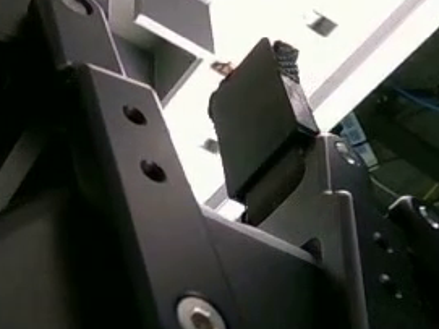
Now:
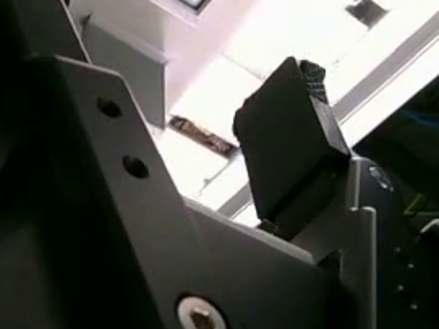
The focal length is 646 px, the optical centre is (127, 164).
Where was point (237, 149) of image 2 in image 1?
hidden
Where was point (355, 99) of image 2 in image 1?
[382, 36]
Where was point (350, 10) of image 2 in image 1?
out of view
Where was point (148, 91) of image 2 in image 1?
[196, 31]
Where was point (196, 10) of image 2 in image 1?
out of view
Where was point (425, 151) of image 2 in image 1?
out of view
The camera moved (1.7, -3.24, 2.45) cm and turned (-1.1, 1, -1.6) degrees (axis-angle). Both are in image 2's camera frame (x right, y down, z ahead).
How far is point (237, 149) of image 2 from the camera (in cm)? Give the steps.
Match in image 1: hidden, so can't triangulate
Depth by eye ≈ 27.3 cm
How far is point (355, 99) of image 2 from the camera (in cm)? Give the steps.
Match in image 1: (382, 36)
Lens distortion: small
With the camera's turn undone = (382, 36) rotated by (1.1, -1, 1.6) degrees = (374, 31)
Shift in y = 31 - 99 = -68 px
Pixels from centre = 31 - 164 = -133 px
Depth = (focal length × move down - pixels from centre × move ahead) / shift = (646 × (-3.24) - (-133) × 2.45) / (-68) = (-2093.04 - (-325.85)) / (-68) = -1767.19 / (-68) = 26.0 cm
